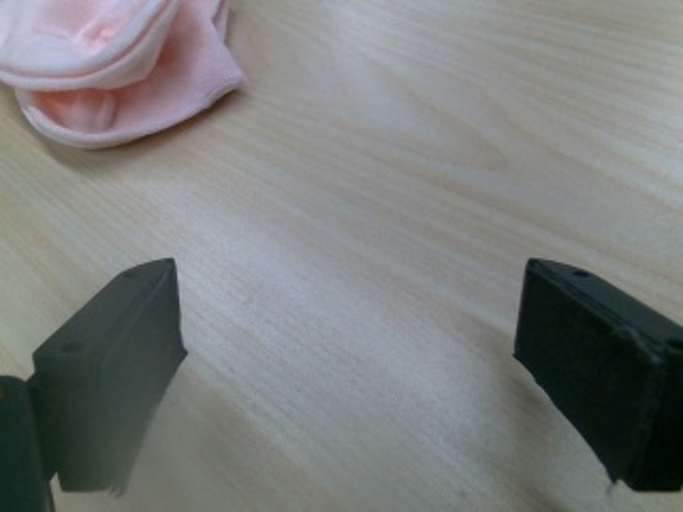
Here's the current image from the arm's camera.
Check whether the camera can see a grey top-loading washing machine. Nope
